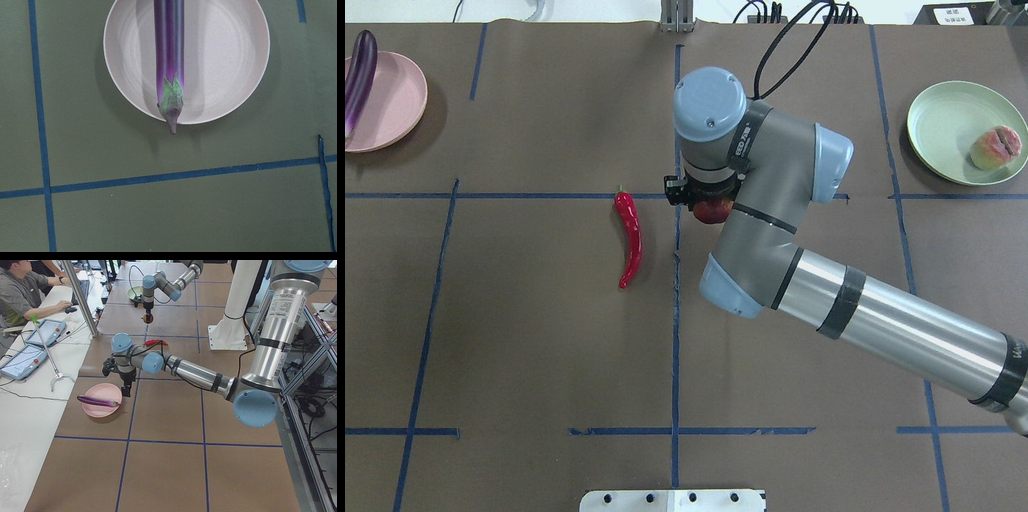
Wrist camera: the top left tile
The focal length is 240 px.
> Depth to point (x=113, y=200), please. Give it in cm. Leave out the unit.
35.7
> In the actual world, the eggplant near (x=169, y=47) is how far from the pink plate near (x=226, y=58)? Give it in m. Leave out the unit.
0.093
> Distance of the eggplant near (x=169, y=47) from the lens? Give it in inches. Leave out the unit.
12.8
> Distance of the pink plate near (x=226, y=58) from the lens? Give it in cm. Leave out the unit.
36.0
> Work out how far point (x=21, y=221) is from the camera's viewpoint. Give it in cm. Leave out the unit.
35.7
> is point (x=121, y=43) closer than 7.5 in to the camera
No
